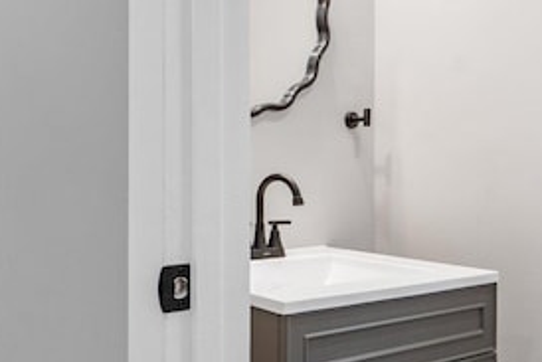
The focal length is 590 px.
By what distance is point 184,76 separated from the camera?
2.42 feet

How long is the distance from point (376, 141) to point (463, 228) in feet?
1.24

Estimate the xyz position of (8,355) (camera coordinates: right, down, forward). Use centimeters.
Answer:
(-54, 36, 114)

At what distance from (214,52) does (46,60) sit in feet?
1.19

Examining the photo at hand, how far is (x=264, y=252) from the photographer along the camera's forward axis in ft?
5.50

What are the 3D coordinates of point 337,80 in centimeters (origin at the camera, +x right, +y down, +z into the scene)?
(19, -31, 195)

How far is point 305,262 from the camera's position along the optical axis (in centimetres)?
173

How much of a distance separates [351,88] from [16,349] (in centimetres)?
132

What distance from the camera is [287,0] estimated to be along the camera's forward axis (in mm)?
1803

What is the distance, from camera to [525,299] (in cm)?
179

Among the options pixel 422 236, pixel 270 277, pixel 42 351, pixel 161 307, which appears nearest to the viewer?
pixel 161 307

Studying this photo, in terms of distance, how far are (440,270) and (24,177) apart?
1.05 metres

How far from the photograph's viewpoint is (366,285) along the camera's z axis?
1375 millimetres

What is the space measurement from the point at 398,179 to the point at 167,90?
1.39 metres

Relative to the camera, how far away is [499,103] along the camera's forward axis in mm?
1813

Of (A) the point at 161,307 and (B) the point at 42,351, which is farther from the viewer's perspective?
(B) the point at 42,351

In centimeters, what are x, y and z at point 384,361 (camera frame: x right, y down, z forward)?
(22, 38, 134)

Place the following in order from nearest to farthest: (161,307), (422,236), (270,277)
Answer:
(161,307) → (270,277) → (422,236)

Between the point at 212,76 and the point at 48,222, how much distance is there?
41 centimetres

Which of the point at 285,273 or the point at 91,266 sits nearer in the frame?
the point at 91,266

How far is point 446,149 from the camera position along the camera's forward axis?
75.4 inches

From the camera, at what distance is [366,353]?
1304 millimetres
